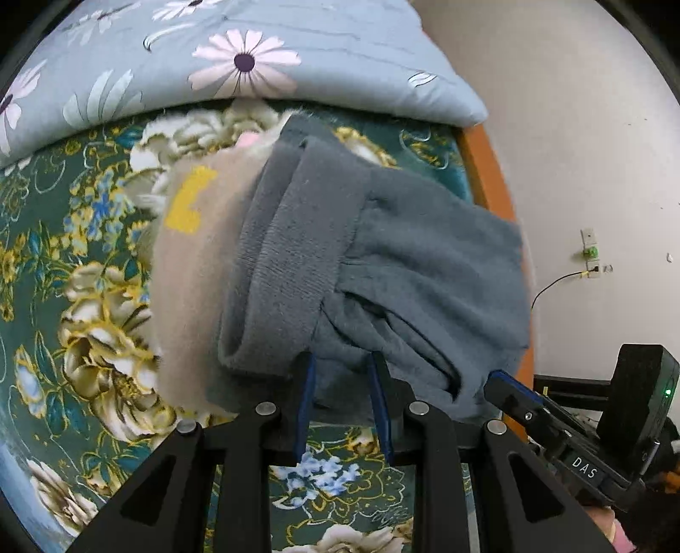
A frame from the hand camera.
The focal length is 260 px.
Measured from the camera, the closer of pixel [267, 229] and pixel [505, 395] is pixel [267, 229].
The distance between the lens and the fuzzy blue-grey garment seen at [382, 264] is 0.13 meters.
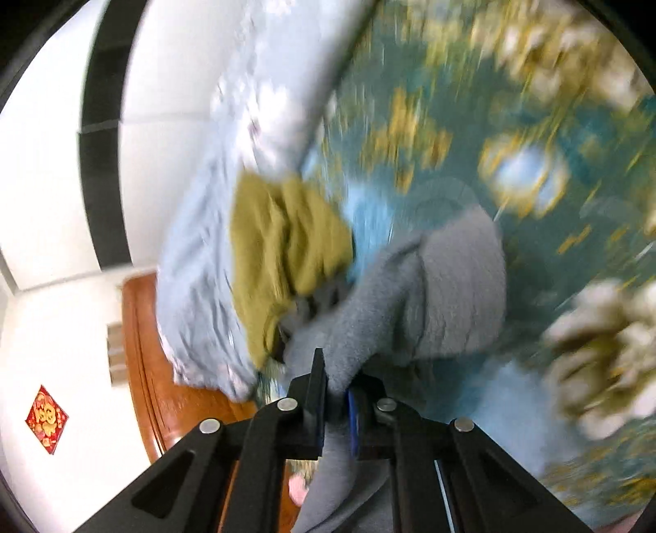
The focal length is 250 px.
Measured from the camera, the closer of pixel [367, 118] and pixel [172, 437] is pixel [367, 118].
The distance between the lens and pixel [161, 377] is 0.91 meters.
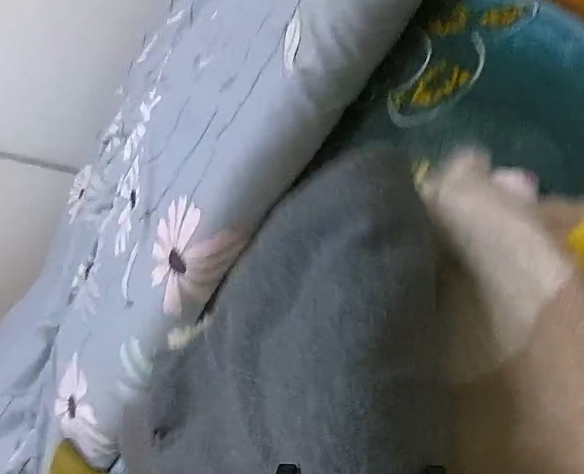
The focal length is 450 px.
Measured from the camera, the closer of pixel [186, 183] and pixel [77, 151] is pixel [186, 183].
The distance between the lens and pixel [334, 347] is 0.11 meters.
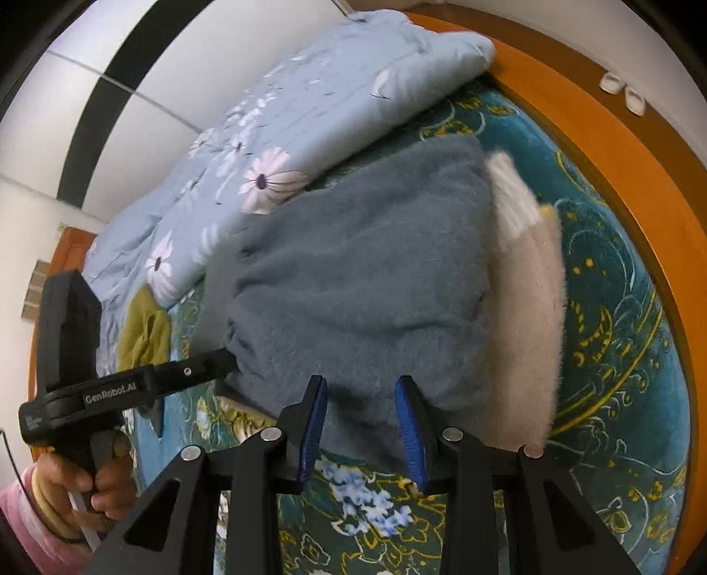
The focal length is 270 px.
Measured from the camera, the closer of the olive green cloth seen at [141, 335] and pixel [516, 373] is pixel [516, 373].
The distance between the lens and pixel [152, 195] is 0.93 meters.
